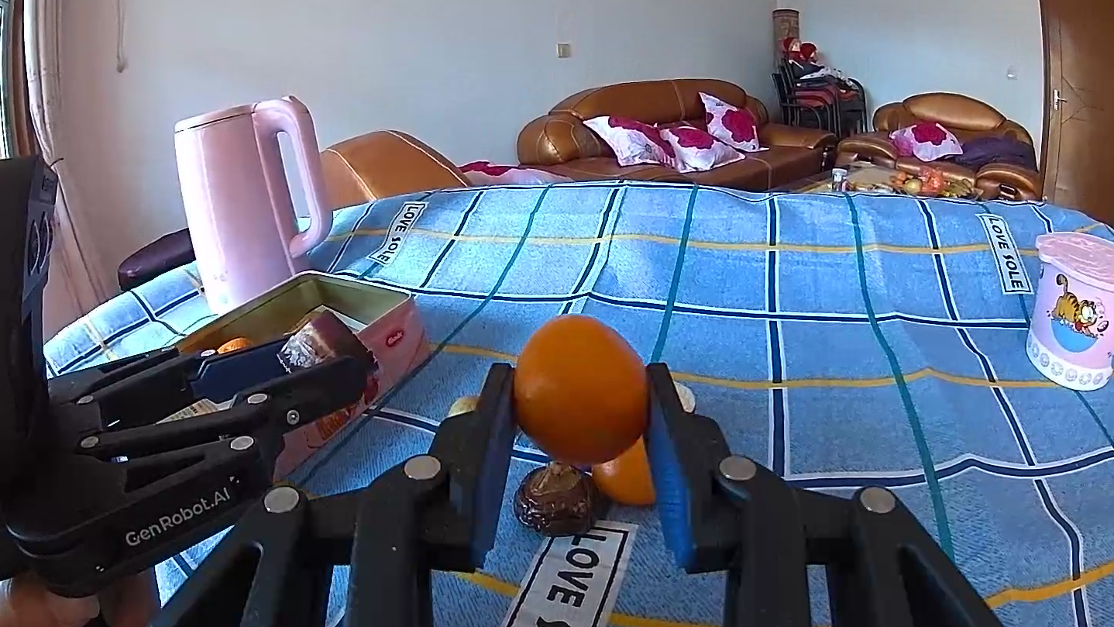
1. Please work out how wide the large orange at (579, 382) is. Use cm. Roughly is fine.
3
